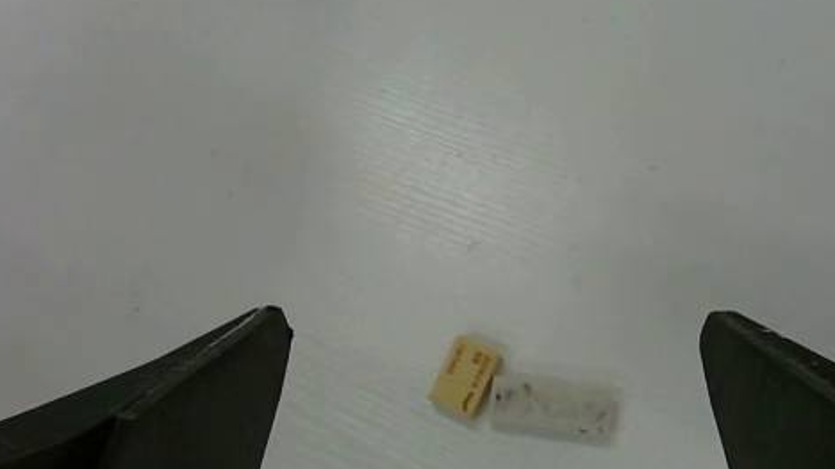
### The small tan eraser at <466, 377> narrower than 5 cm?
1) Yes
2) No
1

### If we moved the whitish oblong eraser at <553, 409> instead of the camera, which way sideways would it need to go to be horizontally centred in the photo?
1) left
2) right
1

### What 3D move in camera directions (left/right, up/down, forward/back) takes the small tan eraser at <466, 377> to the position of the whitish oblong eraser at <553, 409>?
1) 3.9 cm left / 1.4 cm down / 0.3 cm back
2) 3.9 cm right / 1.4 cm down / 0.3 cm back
2

